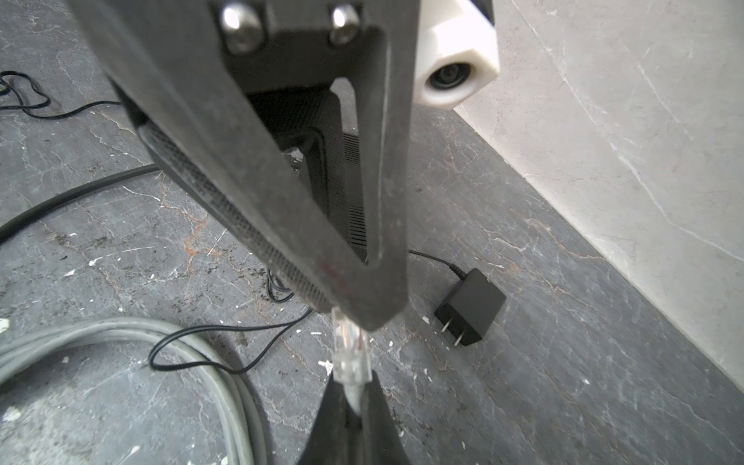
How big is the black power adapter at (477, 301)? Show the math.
Physical size: about 5.4 cm
Opposite edges: (450, 332), (493, 284)
Apparent size = sqrt((493 - 450)^2 + (332 - 284)^2) = 64 px
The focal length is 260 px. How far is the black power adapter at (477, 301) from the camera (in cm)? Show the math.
Depth = focal length * physical size / apparent size = 260 * 5.4 / 64 = 21.9 cm
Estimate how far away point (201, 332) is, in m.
0.179
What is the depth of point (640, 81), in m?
0.280
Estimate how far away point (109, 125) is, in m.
0.250
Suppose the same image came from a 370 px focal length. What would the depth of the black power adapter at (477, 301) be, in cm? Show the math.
Depth = focal length * physical size / apparent size = 370 * 5.4 / 64 = 31.2 cm
